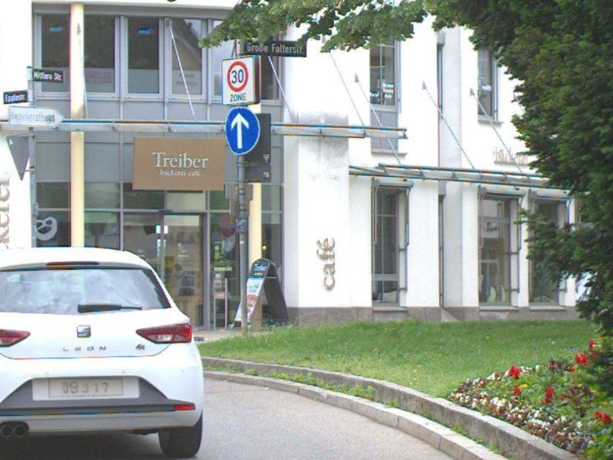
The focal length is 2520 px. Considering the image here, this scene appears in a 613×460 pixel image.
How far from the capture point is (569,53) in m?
11.3

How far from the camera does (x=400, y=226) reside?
169 feet

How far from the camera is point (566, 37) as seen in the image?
11.5 meters

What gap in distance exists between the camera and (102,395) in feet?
52.4

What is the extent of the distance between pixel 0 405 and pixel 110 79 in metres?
33.1

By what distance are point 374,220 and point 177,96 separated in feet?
16.2

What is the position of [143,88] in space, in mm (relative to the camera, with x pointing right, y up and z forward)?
(-3152, 2731, 48812)

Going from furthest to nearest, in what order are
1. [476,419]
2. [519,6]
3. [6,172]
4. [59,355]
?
[6,172], [476,419], [59,355], [519,6]

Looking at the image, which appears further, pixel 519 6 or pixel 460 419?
pixel 460 419

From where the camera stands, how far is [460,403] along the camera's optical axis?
18.9 metres

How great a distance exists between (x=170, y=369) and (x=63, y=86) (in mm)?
32793

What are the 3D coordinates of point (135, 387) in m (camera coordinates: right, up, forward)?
(-1.08, -0.99, 15.97)

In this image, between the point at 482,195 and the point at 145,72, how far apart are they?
9082mm

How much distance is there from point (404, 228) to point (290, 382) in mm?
28052

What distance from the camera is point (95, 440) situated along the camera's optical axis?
52.8 feet

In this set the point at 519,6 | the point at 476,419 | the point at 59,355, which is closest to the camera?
the point at 519,6

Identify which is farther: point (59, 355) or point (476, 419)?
point (476, 419)

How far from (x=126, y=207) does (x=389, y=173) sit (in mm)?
5764

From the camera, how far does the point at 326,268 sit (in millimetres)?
49859

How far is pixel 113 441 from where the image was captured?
53.0 ft

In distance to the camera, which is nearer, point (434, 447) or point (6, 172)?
point (434, 447)

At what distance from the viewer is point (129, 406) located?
52.3 ft

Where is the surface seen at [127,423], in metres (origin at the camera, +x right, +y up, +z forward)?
(-1.14, -1.22, 16.05)
